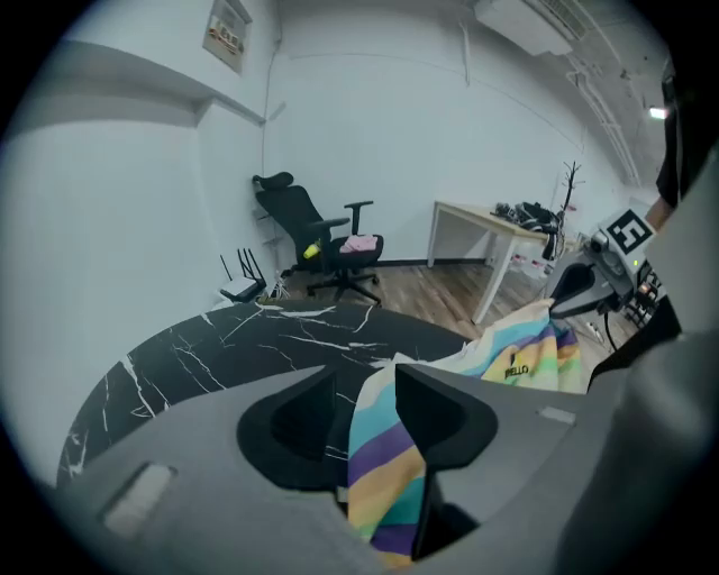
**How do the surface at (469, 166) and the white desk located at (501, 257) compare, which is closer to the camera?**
white desk located at (501, 257)

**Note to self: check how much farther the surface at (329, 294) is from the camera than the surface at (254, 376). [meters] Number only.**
1.31

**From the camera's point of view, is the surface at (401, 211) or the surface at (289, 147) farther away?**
surface at (401, 211)

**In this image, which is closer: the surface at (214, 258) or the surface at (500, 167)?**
surface at (214, 258)

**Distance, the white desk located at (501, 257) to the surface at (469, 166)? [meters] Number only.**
1.16

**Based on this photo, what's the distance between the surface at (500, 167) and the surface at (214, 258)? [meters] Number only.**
2.71

